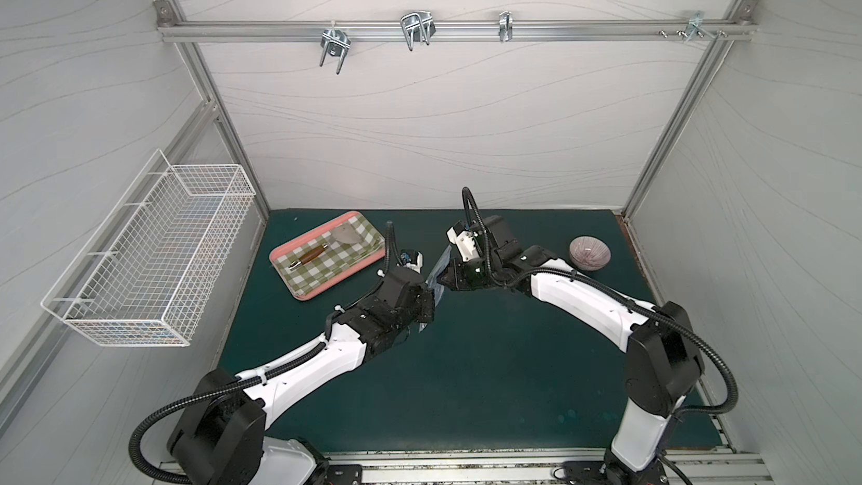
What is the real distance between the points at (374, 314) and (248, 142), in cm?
70.9
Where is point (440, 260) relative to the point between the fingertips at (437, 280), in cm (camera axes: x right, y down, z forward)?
0.6, -4.5, 1.6
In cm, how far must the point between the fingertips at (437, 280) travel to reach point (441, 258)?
5.2
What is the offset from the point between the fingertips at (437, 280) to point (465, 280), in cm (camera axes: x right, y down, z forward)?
5.5, -0.8, -9.4
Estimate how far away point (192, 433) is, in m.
0.432
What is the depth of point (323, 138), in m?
1.058
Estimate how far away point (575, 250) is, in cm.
109.8
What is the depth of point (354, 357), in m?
0.570
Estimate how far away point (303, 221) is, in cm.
121.5
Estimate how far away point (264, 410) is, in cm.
42.7
